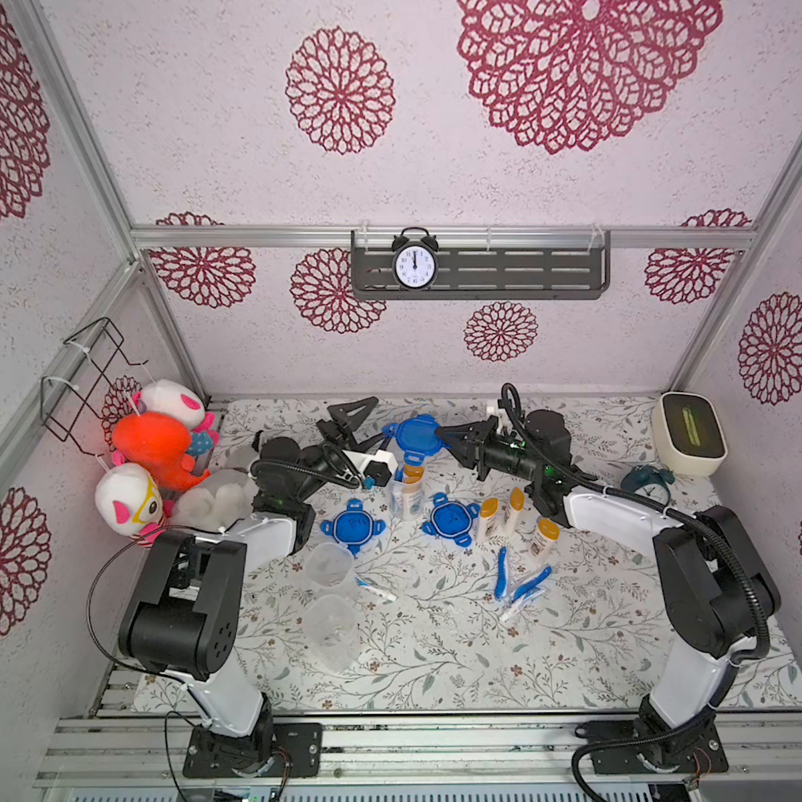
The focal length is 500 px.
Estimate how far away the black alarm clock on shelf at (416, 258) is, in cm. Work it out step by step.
Edges: (416, 226), (416, 290)
Real span ≈ 12.6 cm
Apparent span = 290 − 226 = 64 px
Depth = focal length × real span ÷ apparent span = 500 × 12.6 ÷ 64 = 98.4 cm
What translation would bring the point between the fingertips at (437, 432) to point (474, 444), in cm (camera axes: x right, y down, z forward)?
5.4, 2.1, -8.0
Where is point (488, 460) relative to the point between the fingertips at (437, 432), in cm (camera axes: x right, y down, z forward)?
8.0, 4.6, -6.2
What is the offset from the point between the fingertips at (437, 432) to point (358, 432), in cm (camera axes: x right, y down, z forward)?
-12.6, 0.2, -8.7
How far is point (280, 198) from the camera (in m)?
0.904
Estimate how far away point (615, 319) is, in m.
1.125
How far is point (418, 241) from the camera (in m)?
0.933
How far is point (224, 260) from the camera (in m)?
1.003
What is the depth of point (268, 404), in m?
1.233
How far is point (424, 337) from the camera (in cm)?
115.7
